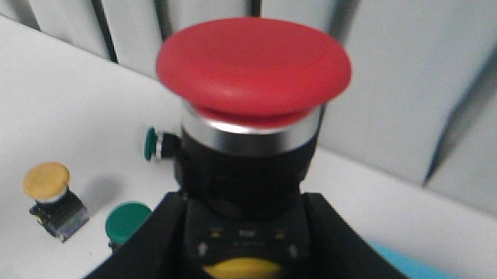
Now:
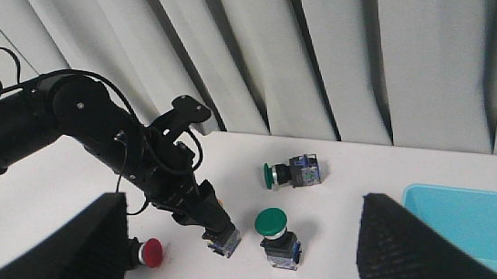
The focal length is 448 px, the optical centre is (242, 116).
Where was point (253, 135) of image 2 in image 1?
[148, 79]
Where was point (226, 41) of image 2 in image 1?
out of view
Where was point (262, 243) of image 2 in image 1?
[111, 244]
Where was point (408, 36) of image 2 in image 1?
[390, 26]
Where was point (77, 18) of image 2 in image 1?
out of view
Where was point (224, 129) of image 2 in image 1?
[115, 59]
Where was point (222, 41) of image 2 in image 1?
out of view
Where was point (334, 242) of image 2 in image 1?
hidden
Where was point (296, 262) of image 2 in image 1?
hidden
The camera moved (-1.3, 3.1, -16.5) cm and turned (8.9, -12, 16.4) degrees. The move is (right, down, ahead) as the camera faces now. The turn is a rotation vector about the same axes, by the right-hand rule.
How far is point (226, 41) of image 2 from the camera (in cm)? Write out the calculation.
In image 1: out of view, so can't triangulate
Estimated depth ≈ 66.1 cm
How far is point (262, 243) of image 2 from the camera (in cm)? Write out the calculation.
In image 1: (111, 244)
Lens distortion: small
Without the rotation = (111, 244) rotated by (-8.9, 12, -16.4) degrees = (255, 338)
Shift in y = 338 - 243 = 95 px
Pixels from centre = 338 - 116 = 222 px
Depth = (focal length × move down - pixels from centre × move ahead) / shift = (448 × 3.1 - 222 × (-16.5)) / 95 = (1388.8 - (-3663)) / 95 = 5051.8 / 95 = 53.2 cm
